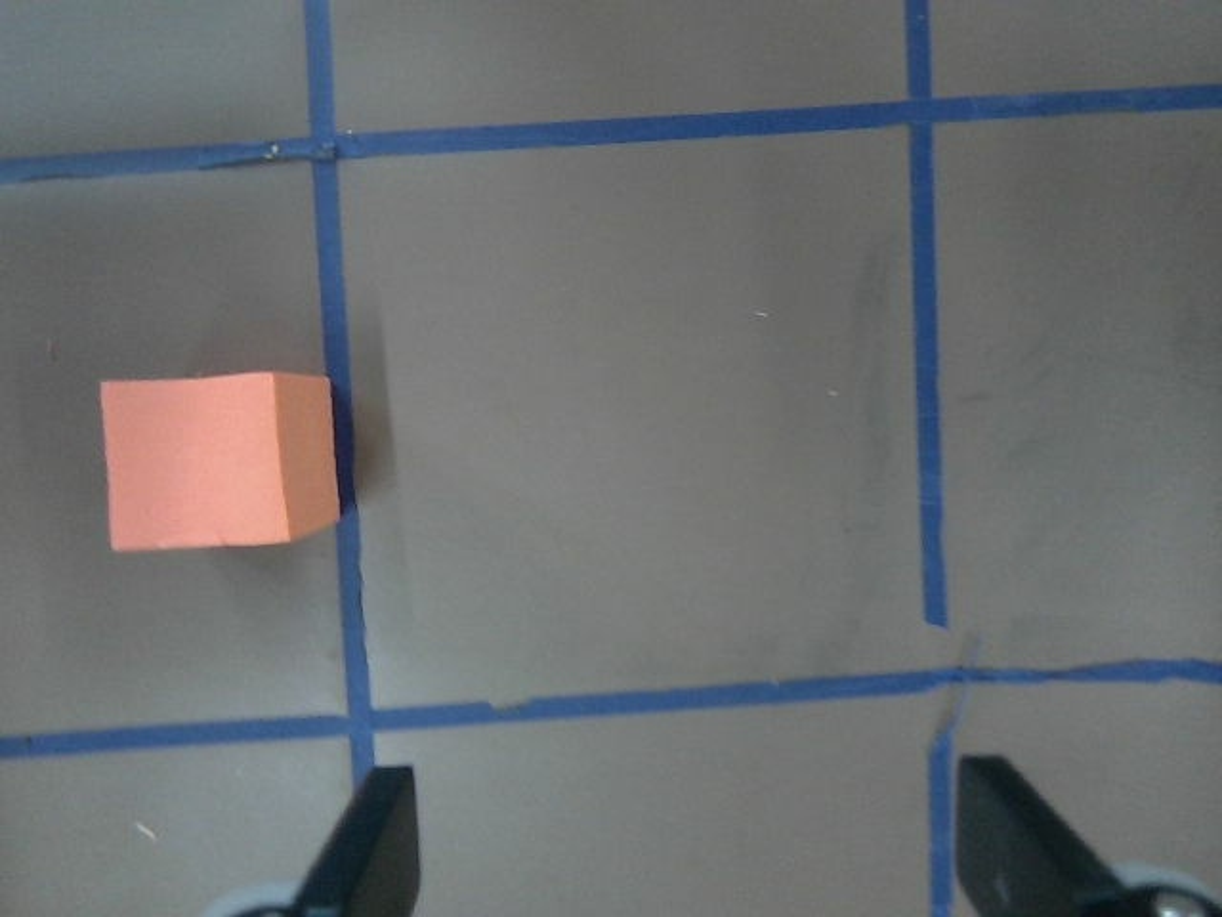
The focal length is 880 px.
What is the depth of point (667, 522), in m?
0.37
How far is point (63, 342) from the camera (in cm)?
35.5
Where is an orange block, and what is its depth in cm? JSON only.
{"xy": [222, 459], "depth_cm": 30.6}
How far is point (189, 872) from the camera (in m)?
0.37
